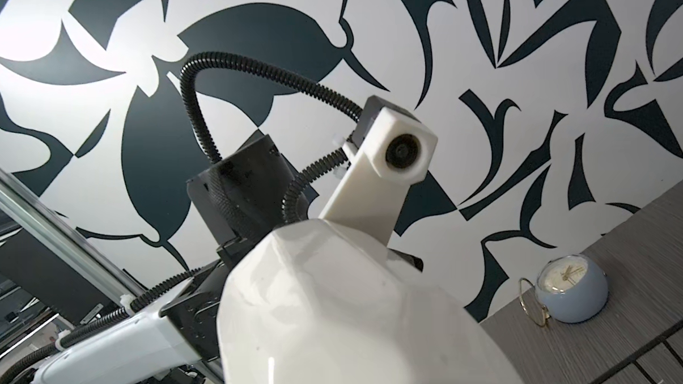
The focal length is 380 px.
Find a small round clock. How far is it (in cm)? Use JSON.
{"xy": [569, 284], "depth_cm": 49.4}
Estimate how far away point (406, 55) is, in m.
0.562
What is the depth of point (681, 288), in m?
0.440
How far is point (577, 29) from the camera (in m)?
0.549
